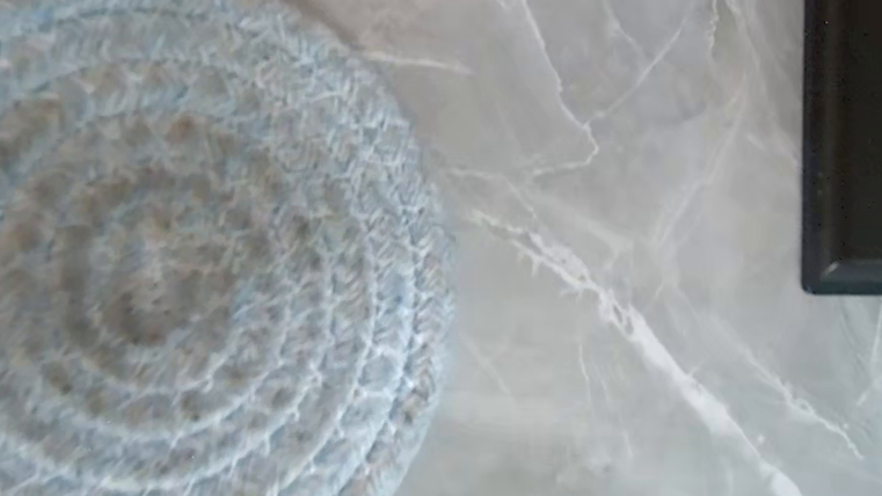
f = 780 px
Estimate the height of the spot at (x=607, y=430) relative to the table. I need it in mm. approximately 0 millimeters
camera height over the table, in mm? approximately 149 millimeters
